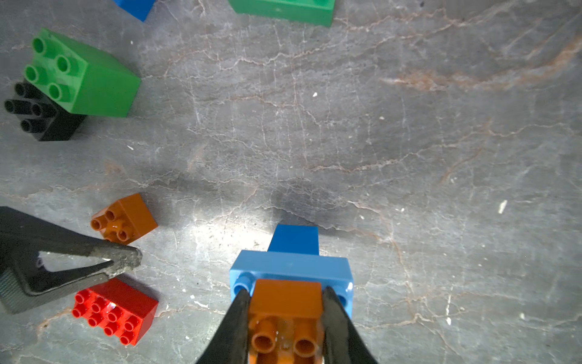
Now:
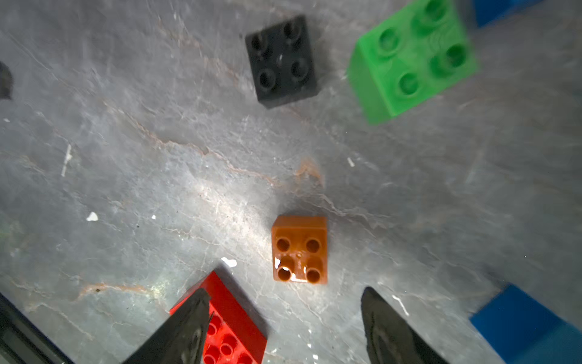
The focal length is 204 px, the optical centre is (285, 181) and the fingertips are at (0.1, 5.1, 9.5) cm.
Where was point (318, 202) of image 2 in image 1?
[129, 185]
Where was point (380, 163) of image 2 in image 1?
[145, 138]
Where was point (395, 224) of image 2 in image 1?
[178, 173]
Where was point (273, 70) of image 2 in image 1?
[29, 118]
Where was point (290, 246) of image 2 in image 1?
[100, 224]
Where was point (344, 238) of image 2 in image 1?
[157, 201]
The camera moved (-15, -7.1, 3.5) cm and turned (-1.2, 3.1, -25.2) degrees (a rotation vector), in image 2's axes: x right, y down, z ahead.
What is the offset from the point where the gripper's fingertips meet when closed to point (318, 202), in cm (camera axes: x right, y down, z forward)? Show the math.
Same point in image 1: (129, 185)
Lens distortion: small
Corrected for the turn = (129, 185) rotated by (1.2, -3.1, 25.2) degrees = (125, 109)
Parallax in x = 125 − 318 = -193 px
Pixels from centre = 125 − 285 = -160 px
Depth = (focal length × move right − pixels from centre × move ahead) / parallax = (204 × (-15) − (-160) × 3.5) / (-193) = (-3060 − (-560)) / (-193) = -2500 / (-193) = 13.0 cm
Right of the camera = (x − centre x) × depth / focal length = (318 − 285) × 13.0 / 204 = 2.1 cm
Down from the camera = (y − centre y) × depth / focal length = (202 − 181) × 13.0 / 204 = 1.3 cm
From the fingertips = (right, down, depth) − fingertips = (2.1, 1.3, 13.0) − (0.1, 5.1, 9.5) = (2.0, -3.8, 3.5) cm
Would the fingertips close on that exact spot? no
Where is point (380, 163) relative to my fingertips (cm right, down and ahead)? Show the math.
Same point in image 1: (145, 138)
Lens distortion: small
Corrected for the turn = (145, 138) rotated by (1.2, -3.1, 25.2) degrees = (162, 71)
Parallax in x = 162 − 380 = -218 px
Pixels from centre = 162 − 285 = -123 px
Depth = (focal length × move right − pixels from centre × move ahead) / parallax = (204 × (-15) − (-123) × 3.5) / (-218) = (-3060 − (-430.5)) / (-218) = -2629.5 / (-218) = 12.1 cm
Right of the camera = (x − centre x) × depth / focal length = (380 − 285) × 12.1 / 204 = 5.6 cm
Down from the camera = (y − centre y) × depth / focal length = (163 − 181) × 12.1 / 204 = -1.1 cm
From the fingertips = (right, down, depth) − fingertips = (5.6, -1.1, 12.1) − (0.1, 5.1, 9.5) = (5.5, -6.2, 2.6) cm
Would the fingertips close on that exact spot? no
